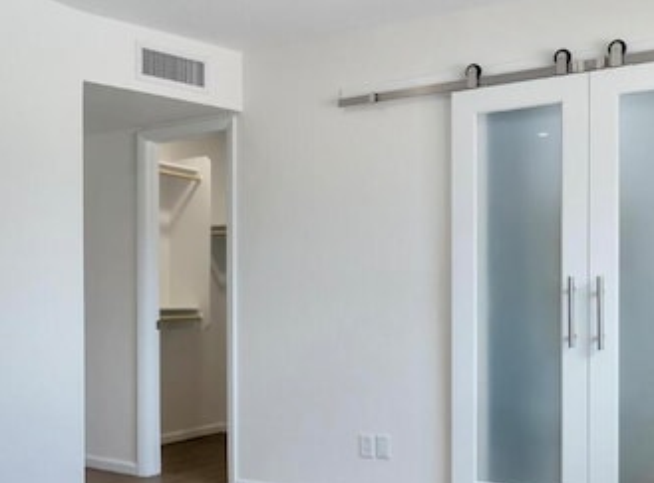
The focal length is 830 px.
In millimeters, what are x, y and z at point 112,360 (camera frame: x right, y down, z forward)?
(-1410, 783, 5341)

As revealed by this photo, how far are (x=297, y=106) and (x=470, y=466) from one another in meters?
2.17

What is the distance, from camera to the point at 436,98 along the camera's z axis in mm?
4271

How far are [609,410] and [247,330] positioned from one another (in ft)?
6.79

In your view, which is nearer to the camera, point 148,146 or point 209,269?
point 148,146

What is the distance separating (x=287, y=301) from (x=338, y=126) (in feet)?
3.32

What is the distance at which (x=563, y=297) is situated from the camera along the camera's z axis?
381 cm

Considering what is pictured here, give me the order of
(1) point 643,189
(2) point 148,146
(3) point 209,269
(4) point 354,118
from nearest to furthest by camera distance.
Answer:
(1) point 643,189 < (4) point 354,118 < (2) point 148,146 < (3) point 209,269

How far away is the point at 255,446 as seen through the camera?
15.6 feet

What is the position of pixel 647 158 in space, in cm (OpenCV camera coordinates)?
(138, -36, 370)

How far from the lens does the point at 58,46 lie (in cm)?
399

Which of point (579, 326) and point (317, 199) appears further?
point (317, 199)

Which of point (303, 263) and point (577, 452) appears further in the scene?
point (303, 263)

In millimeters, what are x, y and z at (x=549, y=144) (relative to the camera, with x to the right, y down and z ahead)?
(1025, -445, 3937)

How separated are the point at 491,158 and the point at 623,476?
5.16ft

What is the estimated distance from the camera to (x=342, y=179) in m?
4.53

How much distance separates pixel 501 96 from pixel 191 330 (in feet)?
11.5

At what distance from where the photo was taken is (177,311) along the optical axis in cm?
645

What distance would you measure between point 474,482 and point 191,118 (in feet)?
8.75

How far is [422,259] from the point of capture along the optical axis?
425cm

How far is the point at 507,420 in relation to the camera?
13.0 feet

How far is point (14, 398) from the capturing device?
3695mm

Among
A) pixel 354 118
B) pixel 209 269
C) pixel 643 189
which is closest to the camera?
pixel 643 189
